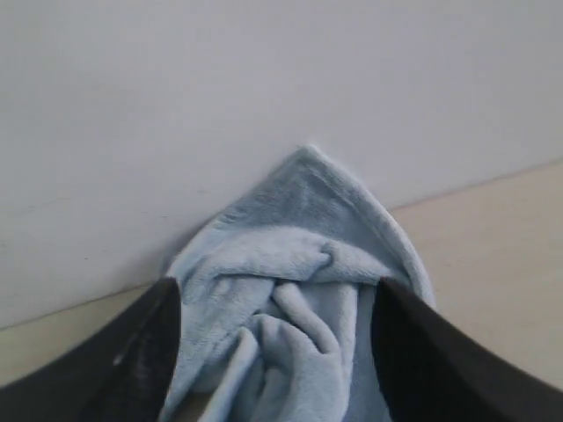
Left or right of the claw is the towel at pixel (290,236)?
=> Right.
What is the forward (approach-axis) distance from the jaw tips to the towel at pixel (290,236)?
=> 29.5 cm.
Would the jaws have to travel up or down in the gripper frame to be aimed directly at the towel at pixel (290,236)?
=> Down.
